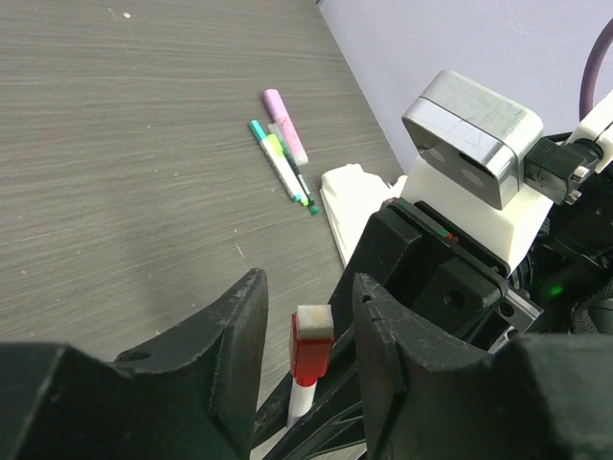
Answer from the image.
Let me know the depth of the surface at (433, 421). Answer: About 55 mm
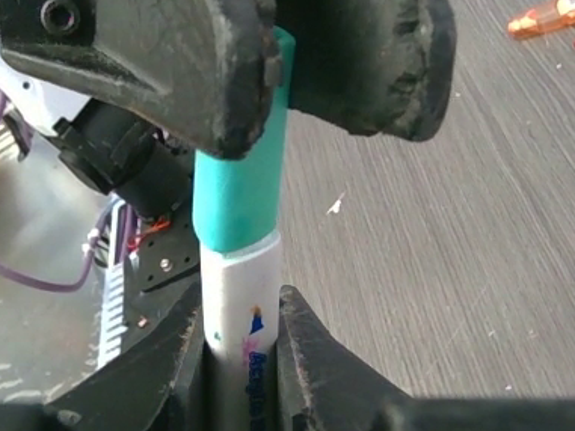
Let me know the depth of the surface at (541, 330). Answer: About 371 mm
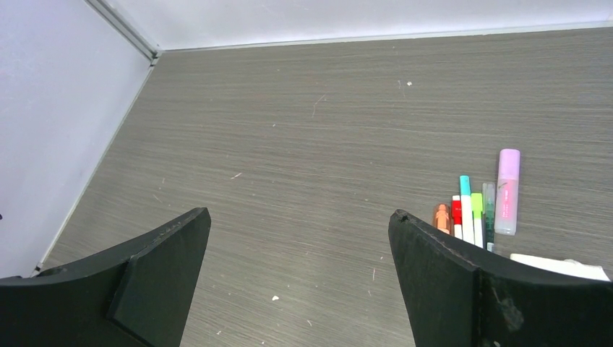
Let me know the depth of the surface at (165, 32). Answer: About 843 mm
